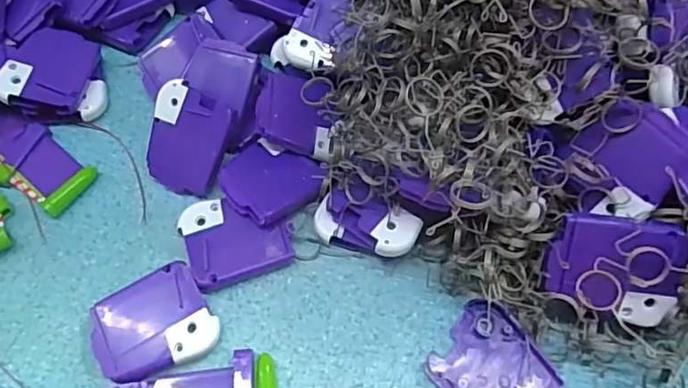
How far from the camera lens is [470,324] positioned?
0.32 m

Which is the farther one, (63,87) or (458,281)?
(63,87)

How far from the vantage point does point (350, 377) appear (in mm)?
312

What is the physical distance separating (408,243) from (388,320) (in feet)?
0.15

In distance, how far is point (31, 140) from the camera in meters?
0.36

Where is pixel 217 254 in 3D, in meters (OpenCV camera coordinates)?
(-0.072, 0.033, 0.327)

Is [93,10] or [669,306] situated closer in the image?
[669,306]

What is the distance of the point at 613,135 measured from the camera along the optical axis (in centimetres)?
29.4

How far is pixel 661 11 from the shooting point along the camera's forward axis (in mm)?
304

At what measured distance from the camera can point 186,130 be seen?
341mm

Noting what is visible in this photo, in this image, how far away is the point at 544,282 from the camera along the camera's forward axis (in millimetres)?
295

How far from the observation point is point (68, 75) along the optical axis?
36.4 cm

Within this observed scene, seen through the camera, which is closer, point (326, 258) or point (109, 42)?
point (326, 258)

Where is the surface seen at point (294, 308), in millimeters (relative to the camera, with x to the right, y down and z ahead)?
(-28, 63, 328)

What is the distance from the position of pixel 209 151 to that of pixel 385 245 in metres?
0.12

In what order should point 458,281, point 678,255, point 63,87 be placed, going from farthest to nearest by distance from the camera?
point 63,87 > point 458,281 > point 678,255

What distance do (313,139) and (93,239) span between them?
0.474 ft

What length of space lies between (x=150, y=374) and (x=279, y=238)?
97 millimetres

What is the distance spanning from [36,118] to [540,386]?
13.44 inches

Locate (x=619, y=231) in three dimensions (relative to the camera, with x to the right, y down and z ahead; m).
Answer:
(0.126, 0.016, 0.275)

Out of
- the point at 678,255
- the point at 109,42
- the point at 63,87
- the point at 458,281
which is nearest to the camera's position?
the point at 678,255

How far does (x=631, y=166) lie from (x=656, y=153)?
0.51 inches

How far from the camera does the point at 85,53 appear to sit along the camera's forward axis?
37.8 centimetres
